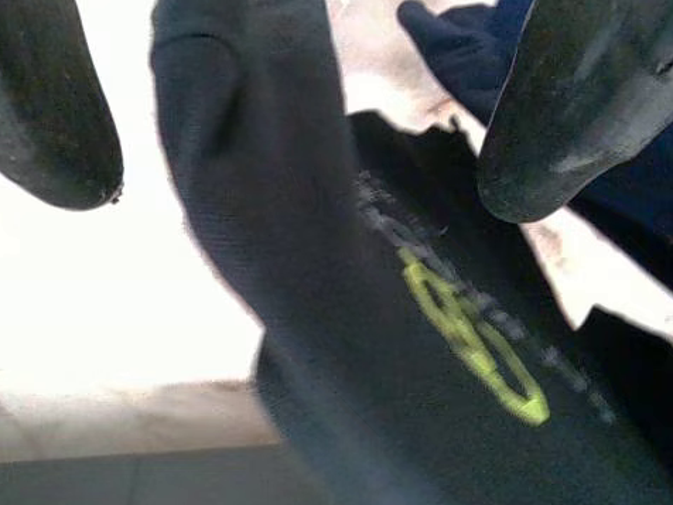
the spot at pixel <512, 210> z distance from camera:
4 inches
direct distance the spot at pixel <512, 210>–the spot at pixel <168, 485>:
35 inches
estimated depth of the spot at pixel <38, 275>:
34 inches
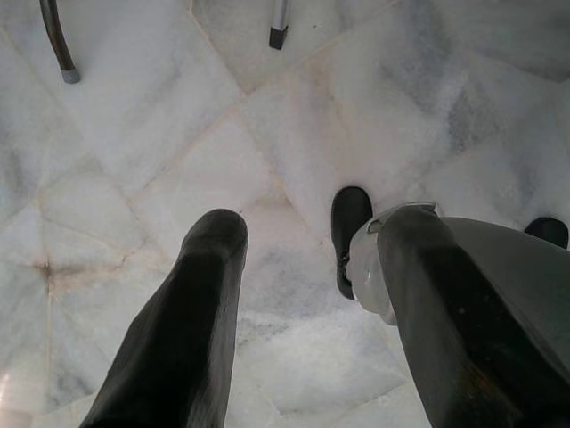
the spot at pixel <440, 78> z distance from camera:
22 inches
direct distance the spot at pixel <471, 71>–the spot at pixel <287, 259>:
17 inches
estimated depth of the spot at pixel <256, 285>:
25 inches
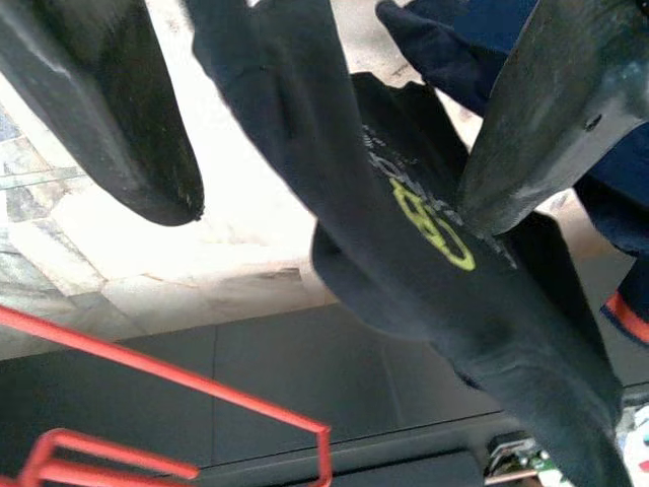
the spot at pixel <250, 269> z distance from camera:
45 inches
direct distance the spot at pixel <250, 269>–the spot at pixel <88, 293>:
17 inches
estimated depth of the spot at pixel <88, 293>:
43 inches
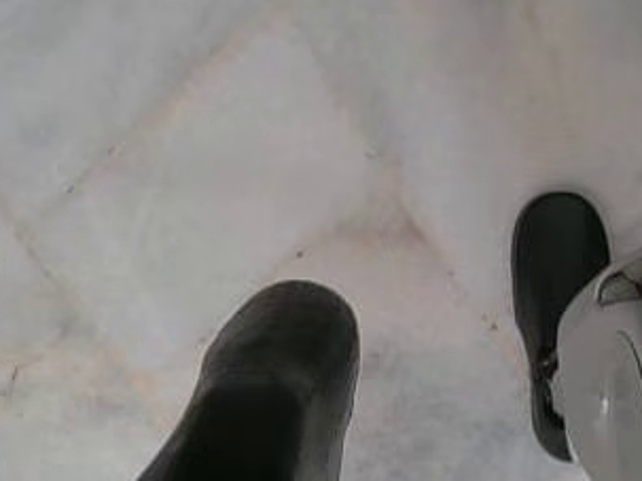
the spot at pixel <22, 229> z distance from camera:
26 inches
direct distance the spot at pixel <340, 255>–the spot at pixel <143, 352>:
6 inches
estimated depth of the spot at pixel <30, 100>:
25 inches
